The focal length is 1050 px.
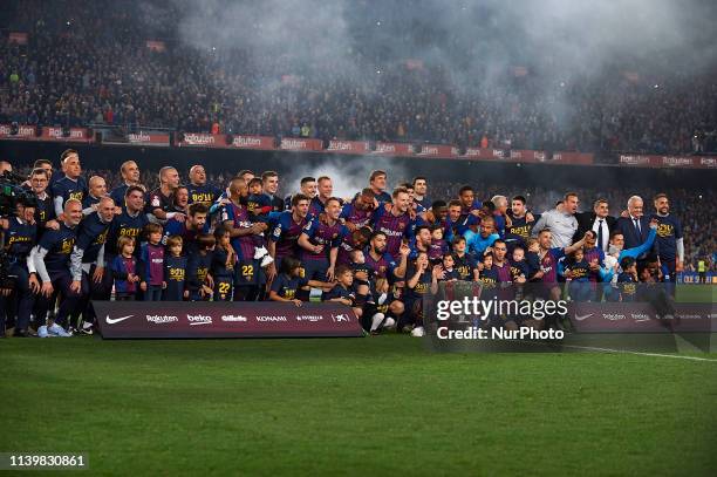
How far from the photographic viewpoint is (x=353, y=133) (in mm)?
43469

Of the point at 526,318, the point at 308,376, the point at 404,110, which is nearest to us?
the point at 308,376

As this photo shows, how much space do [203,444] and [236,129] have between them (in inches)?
1404

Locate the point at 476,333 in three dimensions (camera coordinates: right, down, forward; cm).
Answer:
(130, 105, 1166)

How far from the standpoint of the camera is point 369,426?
695 centimetres

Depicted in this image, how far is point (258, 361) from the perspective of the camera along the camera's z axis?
10.5 meters

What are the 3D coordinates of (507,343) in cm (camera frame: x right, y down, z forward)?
(166, 117, 1171)

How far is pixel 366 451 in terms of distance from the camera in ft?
20.1

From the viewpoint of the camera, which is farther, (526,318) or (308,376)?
(526,318)

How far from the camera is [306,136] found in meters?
42.3

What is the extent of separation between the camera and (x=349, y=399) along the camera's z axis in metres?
8.12

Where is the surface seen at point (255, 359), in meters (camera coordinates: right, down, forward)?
(-1.04, 1.23, 10.71)

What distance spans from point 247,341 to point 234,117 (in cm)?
2995

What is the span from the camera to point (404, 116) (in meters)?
44.9

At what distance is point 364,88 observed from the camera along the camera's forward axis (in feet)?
151

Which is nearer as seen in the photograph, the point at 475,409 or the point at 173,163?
the point at 475,409

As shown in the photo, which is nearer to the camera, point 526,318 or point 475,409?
point 475,409

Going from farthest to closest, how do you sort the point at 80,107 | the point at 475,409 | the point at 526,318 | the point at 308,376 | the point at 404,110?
1. the point at 404,110
2. the point at 80,107
3. the point at 526,318
4. the point at 308,376
5. the point at 475,409

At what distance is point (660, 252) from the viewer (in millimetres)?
16031

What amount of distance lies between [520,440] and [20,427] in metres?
3.11

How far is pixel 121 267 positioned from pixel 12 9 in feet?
107

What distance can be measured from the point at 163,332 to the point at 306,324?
71.8 inches

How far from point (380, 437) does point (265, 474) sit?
1.21 meters
